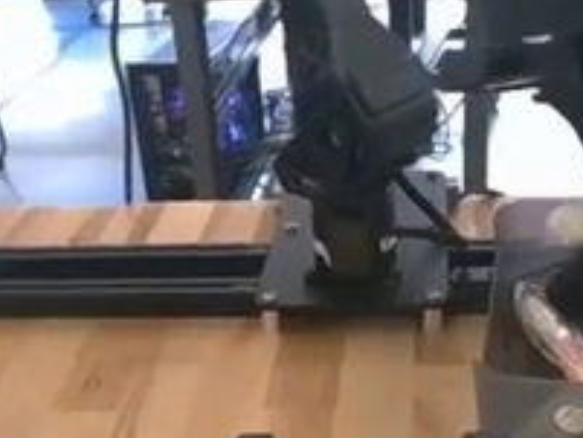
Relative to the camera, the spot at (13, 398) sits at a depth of 58.2 centimetres.
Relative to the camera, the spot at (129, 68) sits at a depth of 263.8 centimetres.
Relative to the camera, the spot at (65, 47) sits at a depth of 456.1 centimetres.
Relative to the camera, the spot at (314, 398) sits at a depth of 55.4 centimetres.
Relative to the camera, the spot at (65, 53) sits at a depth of 447.6 centimetres.
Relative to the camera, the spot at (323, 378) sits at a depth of 57.2 centimetres.
